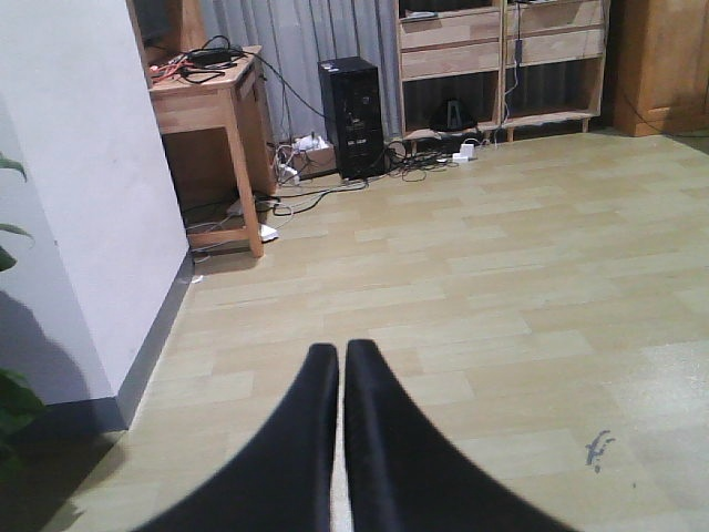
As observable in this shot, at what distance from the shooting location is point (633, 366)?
4.806 feet

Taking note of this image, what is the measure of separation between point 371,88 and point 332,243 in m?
0.97

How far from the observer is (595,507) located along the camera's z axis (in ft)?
3.63

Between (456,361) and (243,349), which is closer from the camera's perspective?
(456,361)

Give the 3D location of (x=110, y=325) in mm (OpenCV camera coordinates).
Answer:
(-599, 216, 1442)

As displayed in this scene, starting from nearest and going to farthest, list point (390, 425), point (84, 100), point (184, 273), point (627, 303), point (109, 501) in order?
1. point (390, 425)
2. point (109, 501)
3. point (84, 100)
4. point (627, 303)
5. point (184, 273)

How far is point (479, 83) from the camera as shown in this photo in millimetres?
3543

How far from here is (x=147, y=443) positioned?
1400 millimetres

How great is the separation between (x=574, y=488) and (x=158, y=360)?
1199 millimetres

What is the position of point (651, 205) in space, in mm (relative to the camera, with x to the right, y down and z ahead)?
(1306, -154, 2338)

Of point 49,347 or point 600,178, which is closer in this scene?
point 49,347

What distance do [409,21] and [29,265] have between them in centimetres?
243.0

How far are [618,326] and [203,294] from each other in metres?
1.41

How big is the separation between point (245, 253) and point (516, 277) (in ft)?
3.66

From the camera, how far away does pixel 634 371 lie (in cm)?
144.2

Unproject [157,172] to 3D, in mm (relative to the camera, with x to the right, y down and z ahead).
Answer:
(-644, -246, 1949)

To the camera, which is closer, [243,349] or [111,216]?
[111,216]

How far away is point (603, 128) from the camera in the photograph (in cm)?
342.2

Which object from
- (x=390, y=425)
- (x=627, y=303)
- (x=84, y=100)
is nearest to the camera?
(x=390, y=425)

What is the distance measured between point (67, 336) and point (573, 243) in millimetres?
1746

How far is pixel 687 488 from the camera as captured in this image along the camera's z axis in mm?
1120

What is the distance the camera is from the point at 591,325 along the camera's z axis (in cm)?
164.5

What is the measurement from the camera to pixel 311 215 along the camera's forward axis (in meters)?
2.67
